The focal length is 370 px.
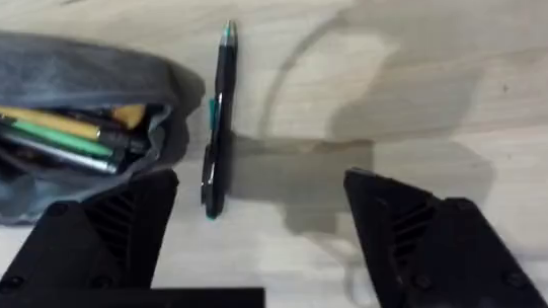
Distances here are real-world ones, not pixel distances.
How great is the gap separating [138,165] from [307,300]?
164 mm

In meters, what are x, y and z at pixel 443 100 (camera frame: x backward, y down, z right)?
(-0.238, -0.034, 0.106)

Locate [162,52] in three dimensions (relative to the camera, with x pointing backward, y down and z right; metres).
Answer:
(-0.272, -0.076, -0.083)

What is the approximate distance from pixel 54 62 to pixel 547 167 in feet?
0.995

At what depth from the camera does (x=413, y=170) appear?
25.1 cm

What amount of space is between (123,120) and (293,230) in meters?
0.146

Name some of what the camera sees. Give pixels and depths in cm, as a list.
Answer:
- dark pen (217,118): 26.4 cm
- bag (42,77): 20.9 cm

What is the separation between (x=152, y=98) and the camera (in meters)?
0.220

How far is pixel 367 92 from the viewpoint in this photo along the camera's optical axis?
0.808ft

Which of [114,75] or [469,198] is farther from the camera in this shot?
[469,198]

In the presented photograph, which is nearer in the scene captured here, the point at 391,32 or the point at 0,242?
the point at 391,32

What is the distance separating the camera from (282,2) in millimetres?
246

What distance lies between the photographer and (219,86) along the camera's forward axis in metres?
0.259

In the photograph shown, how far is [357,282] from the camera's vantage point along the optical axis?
0.277 m

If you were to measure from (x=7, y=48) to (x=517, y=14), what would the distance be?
309 mm

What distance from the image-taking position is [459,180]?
0.807ft

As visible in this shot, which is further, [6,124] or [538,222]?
[6,124]

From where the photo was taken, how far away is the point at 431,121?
24.2 centimetres
